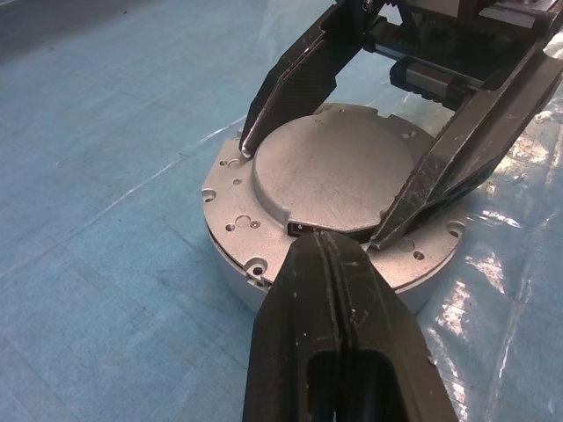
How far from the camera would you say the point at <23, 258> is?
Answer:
16.3 centimetres.
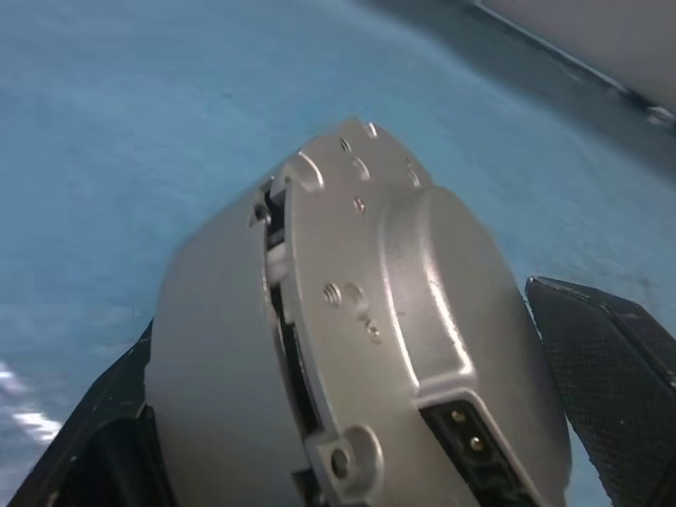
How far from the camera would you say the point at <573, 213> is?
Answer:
26.7 centimetres.
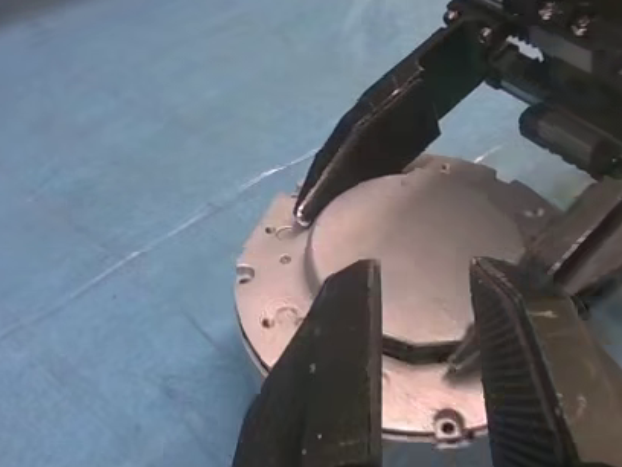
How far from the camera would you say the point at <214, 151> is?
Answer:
27.3 centimetres.
